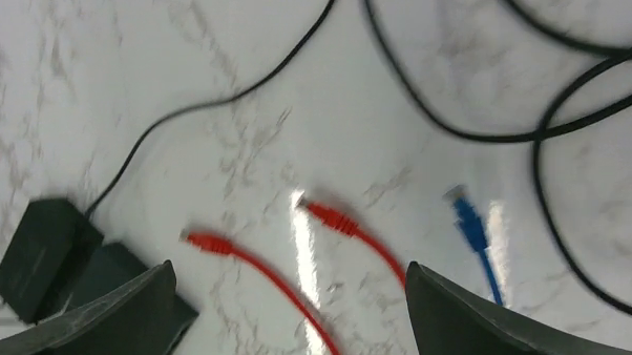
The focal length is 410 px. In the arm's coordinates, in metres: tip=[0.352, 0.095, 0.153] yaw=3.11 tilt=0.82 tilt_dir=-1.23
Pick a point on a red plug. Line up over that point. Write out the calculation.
Red plug: at (210, 243)
Where the gripper would land: (365, 225)
Offset right in the picture: about -0.118 m
Offset up in the picture: about -0.017 m
Picture right, in the arm's axes = (cos(yaw), sin(yaw)) = (cos(3.11), sin(3.11)) = (-1.000, 0.032)
Picture up, in the arm's axes = (-sin(yaw), cos(yaw)) = (-0.032, -1.000)
Move = offset right * picture right + offset up * picture up = -0.118 * (-1.000, 0.032) + (-0.017) * (-0.032, -1.000) = (0.119, 0.013) m
New position = tip + move = (0.352, 0.095) + (0.119, 0.013) = (0.471, 0.108) m
Length of the move = sqrt(0.119^2 + 0.013^2) = 0.120 m
Lined up before the move (within 0.02 m)? 0.120 >= 0.02, so no
